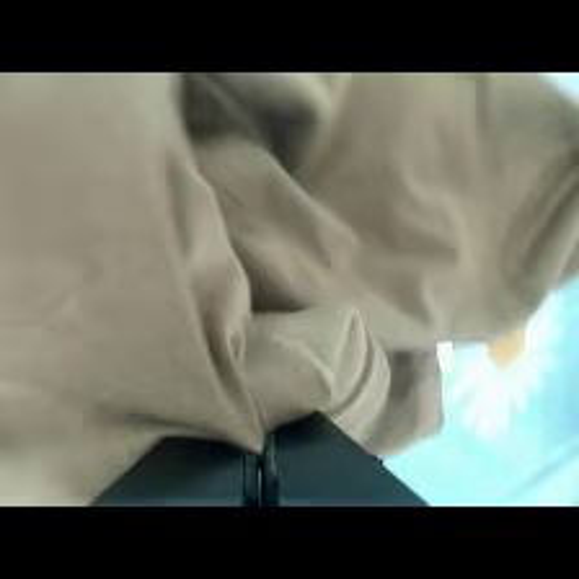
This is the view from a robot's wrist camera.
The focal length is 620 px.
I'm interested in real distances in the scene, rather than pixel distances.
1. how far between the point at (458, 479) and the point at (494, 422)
4.8 cm.
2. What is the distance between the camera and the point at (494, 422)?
44.2 cm.
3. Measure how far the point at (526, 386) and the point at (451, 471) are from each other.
8.6 cm.
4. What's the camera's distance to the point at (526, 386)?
45.1 cm.
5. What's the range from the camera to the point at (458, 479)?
43.5 cm.
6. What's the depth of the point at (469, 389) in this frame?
41.8 cm.
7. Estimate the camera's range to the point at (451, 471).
42.8 cm.
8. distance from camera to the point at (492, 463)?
45.1 cm.
